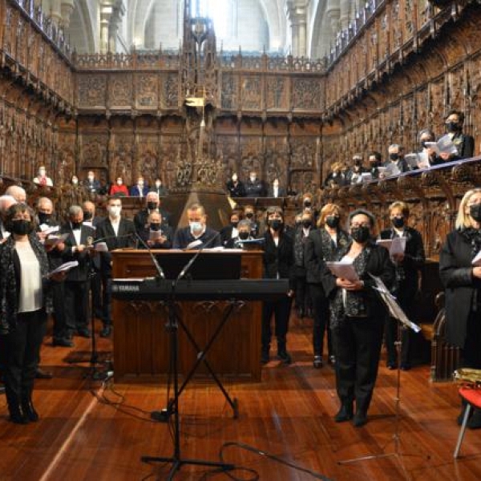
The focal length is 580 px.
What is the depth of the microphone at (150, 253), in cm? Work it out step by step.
Edges: (137, 233), (164, 278)
Actual size across the view: about 32.1 cm
Apparent size = sqrt((164 - 137)^2 + (278 - 233)^2) = 52 px
Distance = focal length * actual size / apparent size = 580 * 32.1 / 52 = 358.0 cm
